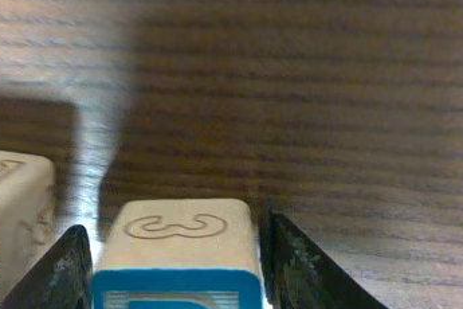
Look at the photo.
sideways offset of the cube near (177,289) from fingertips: right by 2 mm
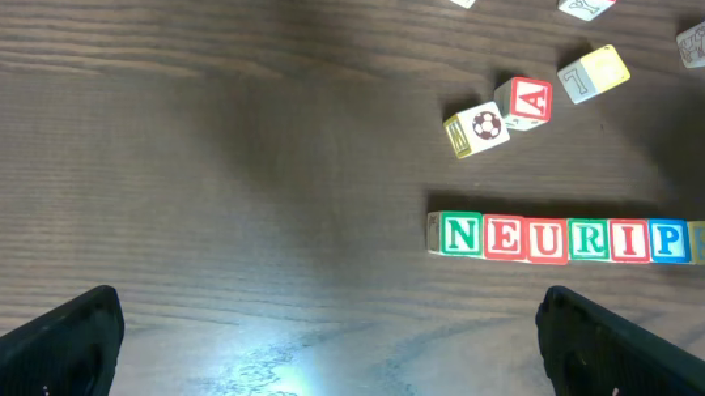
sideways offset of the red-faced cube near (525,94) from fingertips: right by 143 mm
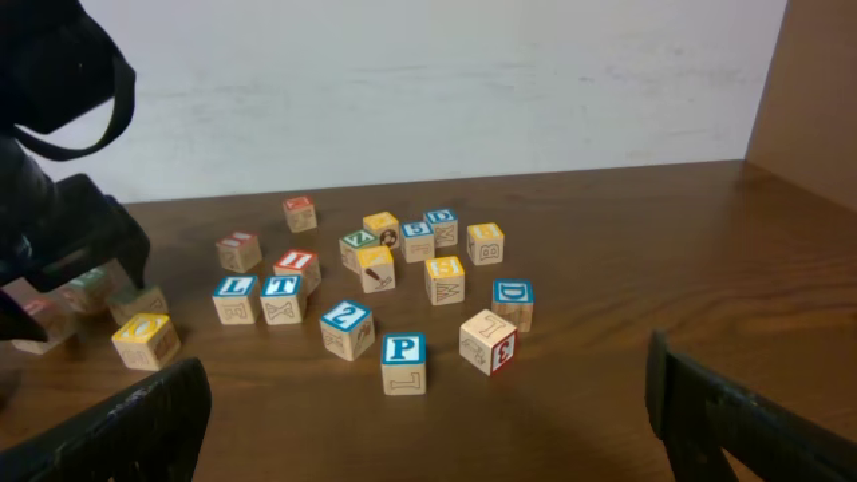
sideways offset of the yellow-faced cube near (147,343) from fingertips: left by 202 mm
